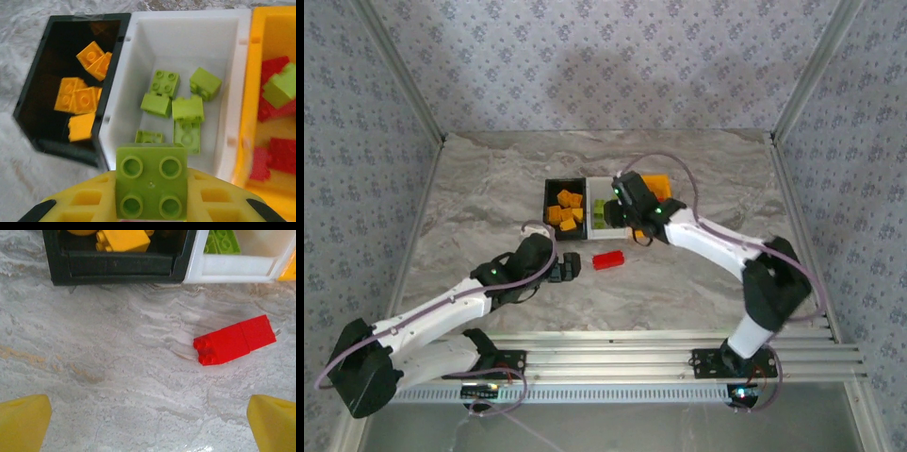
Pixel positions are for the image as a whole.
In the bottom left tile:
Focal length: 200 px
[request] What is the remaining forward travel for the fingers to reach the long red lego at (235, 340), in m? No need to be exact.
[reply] approximately 0.10m
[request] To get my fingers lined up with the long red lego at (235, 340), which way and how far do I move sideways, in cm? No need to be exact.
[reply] right by 9cm
